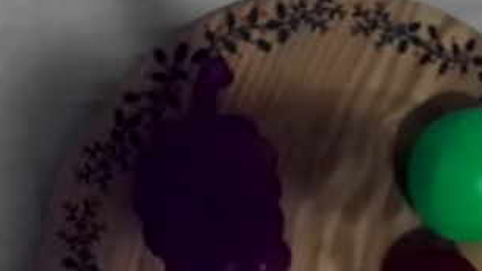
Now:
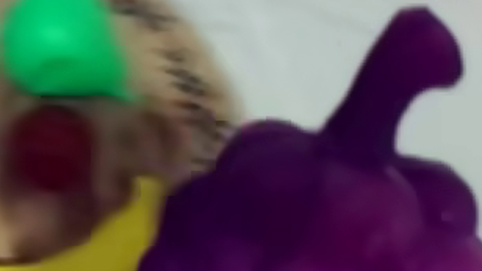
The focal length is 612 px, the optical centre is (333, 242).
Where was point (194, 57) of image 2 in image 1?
out of view
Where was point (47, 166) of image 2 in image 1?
out of view
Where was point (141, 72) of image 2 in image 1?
out of view
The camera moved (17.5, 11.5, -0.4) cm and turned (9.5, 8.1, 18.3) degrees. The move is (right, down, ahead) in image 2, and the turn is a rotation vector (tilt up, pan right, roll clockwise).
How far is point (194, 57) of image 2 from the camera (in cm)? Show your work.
Same point in image 1: out of view, so can't triangulate
Depth by eye ≈ 35.7 cm
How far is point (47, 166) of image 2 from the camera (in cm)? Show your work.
Same point in image 1: out of view, so can't triangulate
Depth by eye ≈ 28.9 cm
